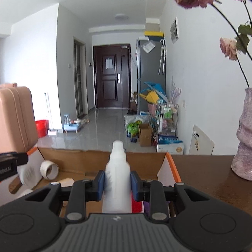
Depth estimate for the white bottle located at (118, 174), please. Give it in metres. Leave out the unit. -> 0.124
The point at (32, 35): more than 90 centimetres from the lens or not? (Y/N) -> Y
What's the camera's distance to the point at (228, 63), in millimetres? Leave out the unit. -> 660
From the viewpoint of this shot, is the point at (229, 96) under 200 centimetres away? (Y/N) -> Y
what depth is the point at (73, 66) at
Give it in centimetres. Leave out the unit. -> 302.4
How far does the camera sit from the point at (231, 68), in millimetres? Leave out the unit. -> 640
